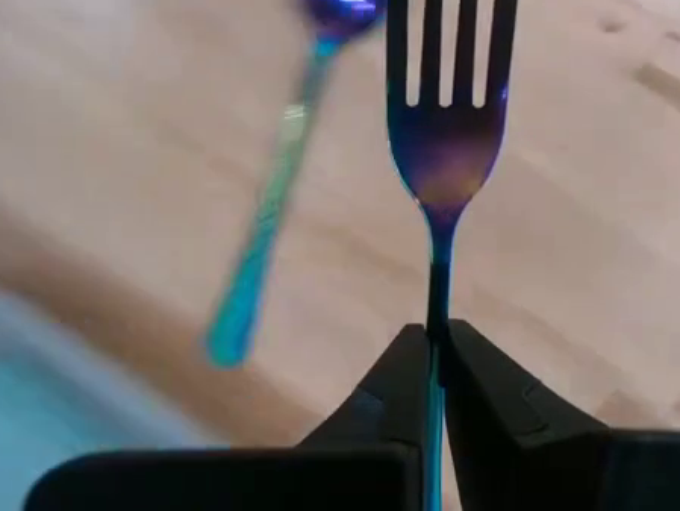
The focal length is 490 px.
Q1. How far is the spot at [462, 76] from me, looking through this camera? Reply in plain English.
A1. Looks like 9.2 centimetres.

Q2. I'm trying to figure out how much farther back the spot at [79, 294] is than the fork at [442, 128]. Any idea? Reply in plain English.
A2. 14.0 centimetres.

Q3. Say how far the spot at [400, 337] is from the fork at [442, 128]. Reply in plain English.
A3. I'd say 4.2 centimetres.

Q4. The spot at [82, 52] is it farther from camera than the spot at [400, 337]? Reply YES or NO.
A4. YES

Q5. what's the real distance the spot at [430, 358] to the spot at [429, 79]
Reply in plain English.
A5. They're about 5.3 centimetres apart.

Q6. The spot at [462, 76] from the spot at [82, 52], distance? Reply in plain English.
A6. I get 18.5 centimetres.

